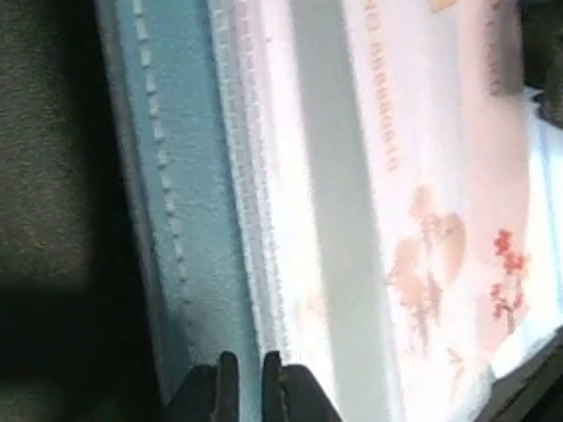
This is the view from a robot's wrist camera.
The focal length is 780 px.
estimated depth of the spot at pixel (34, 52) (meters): 0.085
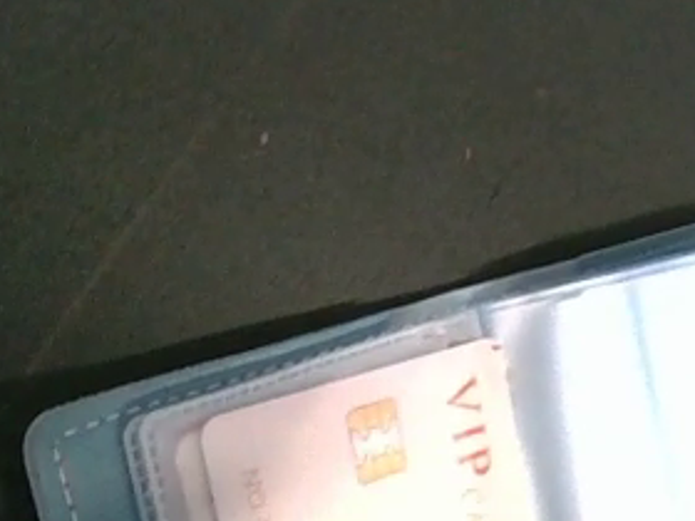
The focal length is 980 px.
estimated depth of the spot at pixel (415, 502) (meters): 0.143
